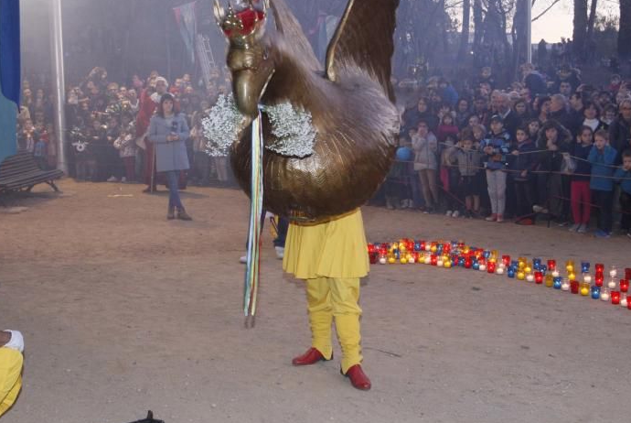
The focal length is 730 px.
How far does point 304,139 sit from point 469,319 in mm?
3125

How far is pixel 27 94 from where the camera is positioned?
1785 centimetres

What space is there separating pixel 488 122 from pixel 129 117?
321 inches

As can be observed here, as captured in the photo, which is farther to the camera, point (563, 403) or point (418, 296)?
point (418, 296)

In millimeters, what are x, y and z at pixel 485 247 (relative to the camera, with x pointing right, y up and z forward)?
(2025, -429, 8785)

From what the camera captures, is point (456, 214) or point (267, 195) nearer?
point (267, 195)

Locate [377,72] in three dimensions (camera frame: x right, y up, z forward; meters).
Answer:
(0.36, 0.80, 4.20)

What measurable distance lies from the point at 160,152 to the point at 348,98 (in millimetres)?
7921

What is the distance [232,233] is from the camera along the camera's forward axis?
9.84 meters

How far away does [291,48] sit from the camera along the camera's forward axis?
3.40m

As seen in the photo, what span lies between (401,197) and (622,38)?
534 inches

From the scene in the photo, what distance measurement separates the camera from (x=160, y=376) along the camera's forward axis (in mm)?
4742

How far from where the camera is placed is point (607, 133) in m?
9.54

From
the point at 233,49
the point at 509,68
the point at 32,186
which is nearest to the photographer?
the point at 233,49

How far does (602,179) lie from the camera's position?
9411mm

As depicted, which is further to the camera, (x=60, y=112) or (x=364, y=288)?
(x=60, y=112)

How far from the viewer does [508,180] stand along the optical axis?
10502 mm

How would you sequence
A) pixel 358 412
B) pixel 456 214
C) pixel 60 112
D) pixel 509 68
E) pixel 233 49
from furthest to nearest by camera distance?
pixel 509 68 → pixel 60 112 → pixel 456 214 → pixel 358 412 → pixel 233 49

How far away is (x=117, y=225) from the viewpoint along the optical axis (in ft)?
34.5

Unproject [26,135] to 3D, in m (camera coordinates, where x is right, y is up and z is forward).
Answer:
(-6.53, 1.71, 16.35)

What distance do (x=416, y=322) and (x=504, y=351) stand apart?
85 centimetres

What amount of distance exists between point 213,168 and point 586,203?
7.77m

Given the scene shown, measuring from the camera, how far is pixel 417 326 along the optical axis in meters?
5.76
